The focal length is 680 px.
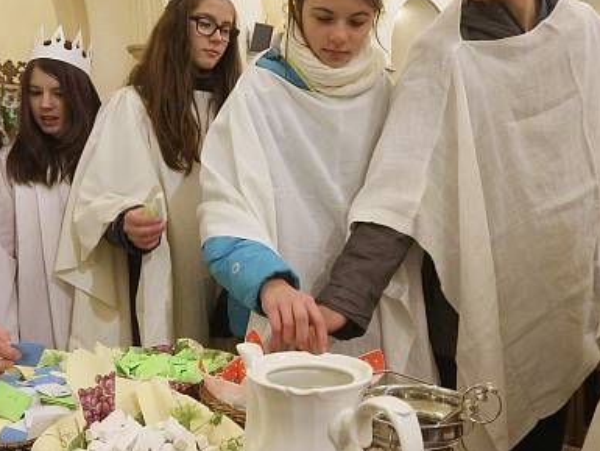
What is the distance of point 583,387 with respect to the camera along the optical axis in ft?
8.89

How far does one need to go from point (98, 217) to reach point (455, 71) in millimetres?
1245

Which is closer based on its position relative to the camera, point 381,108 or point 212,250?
point 212,250

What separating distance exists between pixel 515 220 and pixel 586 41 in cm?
50

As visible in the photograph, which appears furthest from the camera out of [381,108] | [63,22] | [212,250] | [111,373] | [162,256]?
[63,22]

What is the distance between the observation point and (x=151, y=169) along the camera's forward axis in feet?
7.45

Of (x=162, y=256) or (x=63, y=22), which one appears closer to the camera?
(x=162, y=256)

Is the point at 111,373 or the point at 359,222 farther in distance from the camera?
the point at 359,222

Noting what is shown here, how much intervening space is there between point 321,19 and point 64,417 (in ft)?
3.50

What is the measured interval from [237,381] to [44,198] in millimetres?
1647

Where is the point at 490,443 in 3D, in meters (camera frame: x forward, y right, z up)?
(1.67, 0.45, -0.51)

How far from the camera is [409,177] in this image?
1.58 m

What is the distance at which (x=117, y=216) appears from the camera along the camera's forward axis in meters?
2.19

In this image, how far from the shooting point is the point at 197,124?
7.57ft

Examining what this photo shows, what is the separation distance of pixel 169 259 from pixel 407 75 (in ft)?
3.36

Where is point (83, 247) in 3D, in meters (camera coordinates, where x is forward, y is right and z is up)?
(2.36, -0.74, -0.07)

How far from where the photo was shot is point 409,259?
1632 millimetres

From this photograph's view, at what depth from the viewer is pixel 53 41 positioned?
280 centimetres

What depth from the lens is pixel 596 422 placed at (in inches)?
57.1

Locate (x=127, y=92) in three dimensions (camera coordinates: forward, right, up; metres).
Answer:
(2.37, -0.61, 0.47)

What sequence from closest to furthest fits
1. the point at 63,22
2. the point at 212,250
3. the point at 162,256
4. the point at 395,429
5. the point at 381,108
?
1. the point at 395,429
2. the point at 212,250
3. the point at 381,108
4. the point at 162,256
5. the point at 63,22

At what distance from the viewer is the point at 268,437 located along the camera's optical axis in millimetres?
818

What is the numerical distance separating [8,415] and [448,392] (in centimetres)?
77
